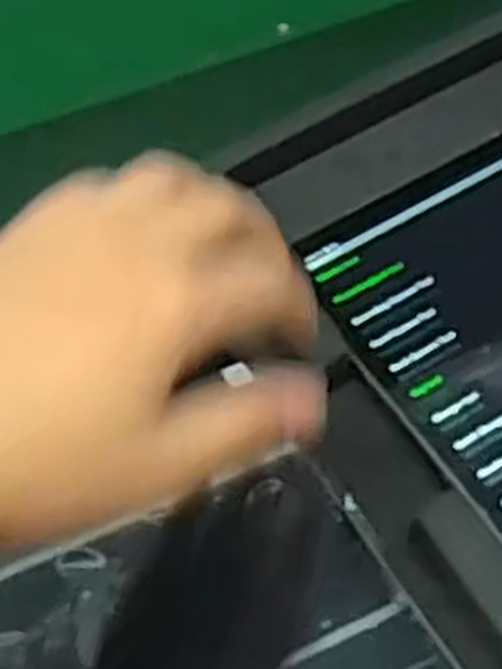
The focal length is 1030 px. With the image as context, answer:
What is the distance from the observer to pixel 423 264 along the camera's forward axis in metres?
0.457

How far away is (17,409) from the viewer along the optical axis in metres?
0.243

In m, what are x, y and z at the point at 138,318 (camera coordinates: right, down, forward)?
(-0.029, -0.004, 0.261)

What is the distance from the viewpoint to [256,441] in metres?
0.287

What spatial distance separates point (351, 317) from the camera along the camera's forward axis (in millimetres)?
444

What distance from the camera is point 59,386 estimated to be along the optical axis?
0.817 feet

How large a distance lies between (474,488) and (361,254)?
0.116m

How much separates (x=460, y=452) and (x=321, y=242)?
113 millimetres

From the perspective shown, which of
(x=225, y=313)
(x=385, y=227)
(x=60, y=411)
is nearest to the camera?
(x=60, y=411)

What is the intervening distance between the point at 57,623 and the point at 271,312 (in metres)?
0.156

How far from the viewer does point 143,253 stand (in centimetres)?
27.9

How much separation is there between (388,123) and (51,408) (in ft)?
1.011

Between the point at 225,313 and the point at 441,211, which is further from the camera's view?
the point at 441,211

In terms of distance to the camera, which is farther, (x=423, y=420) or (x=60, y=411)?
(x=423, y=420)

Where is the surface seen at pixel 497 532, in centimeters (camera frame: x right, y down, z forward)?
(8.8, 7.0, 38.9)

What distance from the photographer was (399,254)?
1.509 feet

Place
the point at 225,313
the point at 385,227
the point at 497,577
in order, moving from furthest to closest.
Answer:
the point at 385,227
the point at 497,577
the point at 225,313

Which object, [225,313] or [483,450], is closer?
[225,313]

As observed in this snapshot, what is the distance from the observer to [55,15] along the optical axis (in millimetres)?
586

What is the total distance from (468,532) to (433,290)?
10.8 cm

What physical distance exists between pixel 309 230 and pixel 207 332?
0.653 ft

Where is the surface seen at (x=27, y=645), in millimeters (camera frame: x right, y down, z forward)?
(-79, 109, 376)

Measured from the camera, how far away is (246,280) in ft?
0.951
